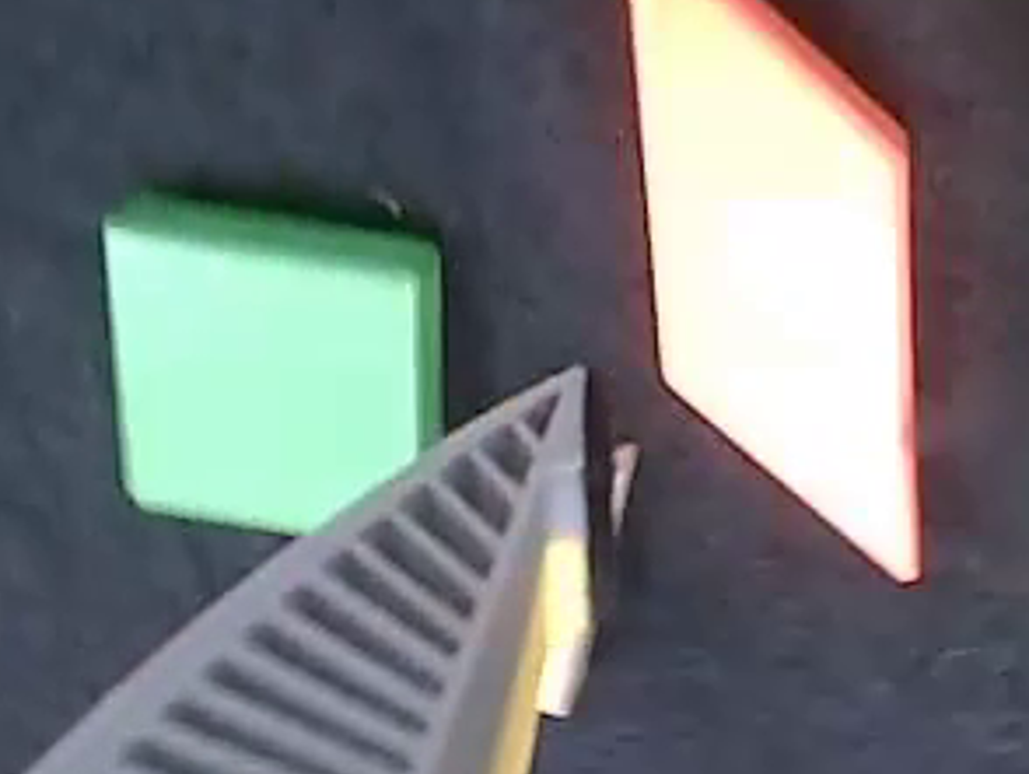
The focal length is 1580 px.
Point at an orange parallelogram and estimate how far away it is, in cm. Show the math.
Pixel: (782, 239)
Opposite edges: (648, 251), (913, 227)
Apparent span = sqrt((913 - 648)^2 + (251 - 227)^2) = 266 px
Physical span ≈ 2.6 cm
Distance from the camera = focal length * physical span / apparent span = 1580 * 2.6 / 266 = 15.4 cm
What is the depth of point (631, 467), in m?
0.17
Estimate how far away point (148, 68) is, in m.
0.17
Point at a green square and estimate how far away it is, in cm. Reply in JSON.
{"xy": [278, 358], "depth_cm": 16.7}
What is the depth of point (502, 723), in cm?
10.3
